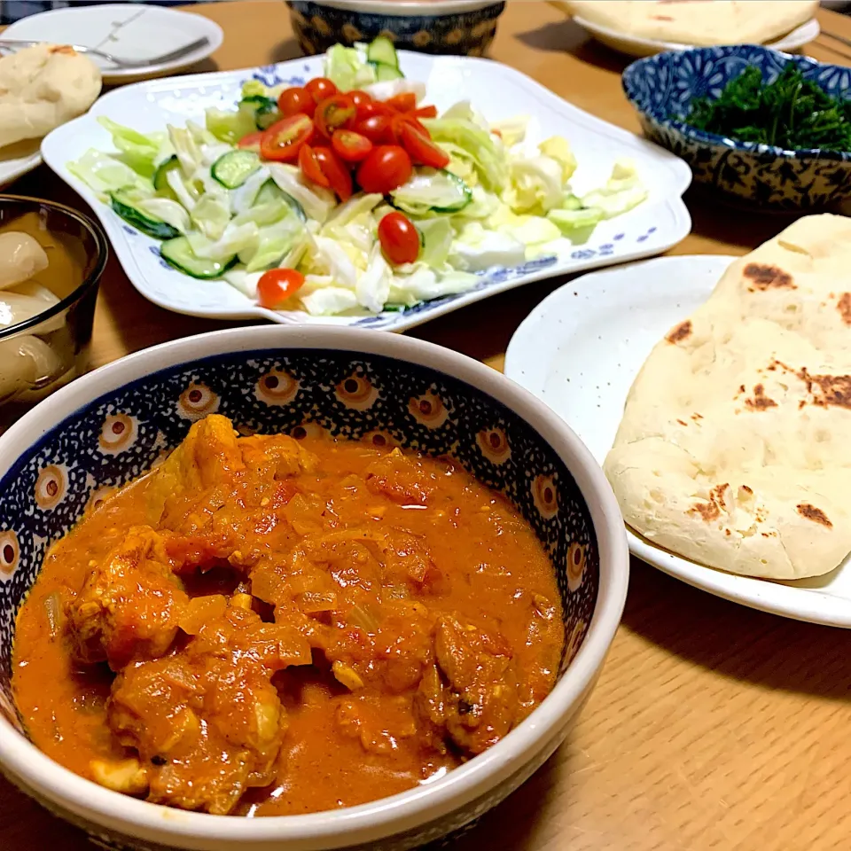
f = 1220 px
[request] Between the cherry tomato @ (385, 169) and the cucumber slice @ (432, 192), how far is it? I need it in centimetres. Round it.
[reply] 2
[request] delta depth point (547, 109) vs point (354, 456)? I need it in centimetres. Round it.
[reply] 24
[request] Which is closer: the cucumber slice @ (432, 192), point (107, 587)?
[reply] point (107, 587)
